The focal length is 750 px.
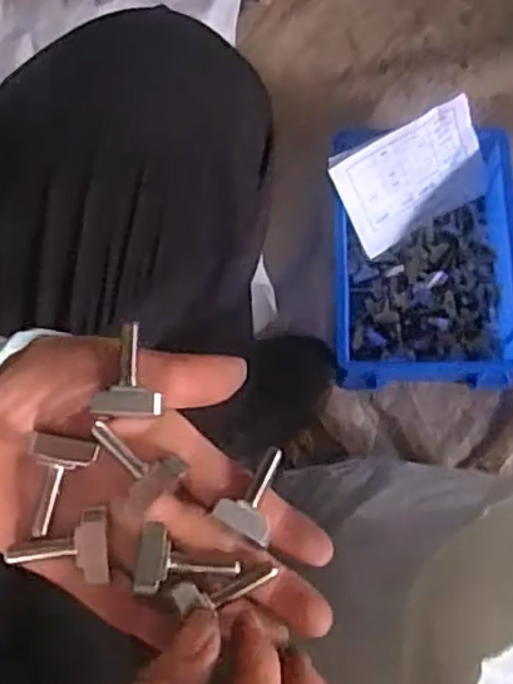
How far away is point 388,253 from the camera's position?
0.74 metres

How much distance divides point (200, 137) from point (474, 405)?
1.471 ft

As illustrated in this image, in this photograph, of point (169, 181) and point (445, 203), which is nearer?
point (169, 181)

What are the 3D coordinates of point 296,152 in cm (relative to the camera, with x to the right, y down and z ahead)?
(4.7, -21.7, 84.3)

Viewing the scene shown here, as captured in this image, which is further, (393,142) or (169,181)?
(393,142)

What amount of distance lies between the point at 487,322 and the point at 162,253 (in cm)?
41.8

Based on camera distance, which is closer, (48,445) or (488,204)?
(48,445)

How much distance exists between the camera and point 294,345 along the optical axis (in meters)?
0.72

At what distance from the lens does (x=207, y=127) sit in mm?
364

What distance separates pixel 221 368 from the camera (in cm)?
29.1

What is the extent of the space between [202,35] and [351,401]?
0.41 m

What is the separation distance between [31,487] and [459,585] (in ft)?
0.63

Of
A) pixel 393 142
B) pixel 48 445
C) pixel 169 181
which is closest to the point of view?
pixel 48 445

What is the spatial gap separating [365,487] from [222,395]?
1.110 ft

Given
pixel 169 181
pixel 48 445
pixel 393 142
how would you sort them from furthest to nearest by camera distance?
pixel 393 142
pixel 169 181
pixel 48 445

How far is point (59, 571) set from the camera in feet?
0.90

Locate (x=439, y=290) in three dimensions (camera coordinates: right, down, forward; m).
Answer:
(0.178, -0.051, 0.712)

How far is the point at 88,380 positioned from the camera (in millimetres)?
282

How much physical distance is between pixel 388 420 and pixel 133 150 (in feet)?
1.39

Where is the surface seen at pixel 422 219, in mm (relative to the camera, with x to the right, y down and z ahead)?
(167, -123, 738)

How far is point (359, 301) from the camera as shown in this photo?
0.73m

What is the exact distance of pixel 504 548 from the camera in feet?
1.10

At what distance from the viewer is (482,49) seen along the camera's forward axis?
2.735 ft
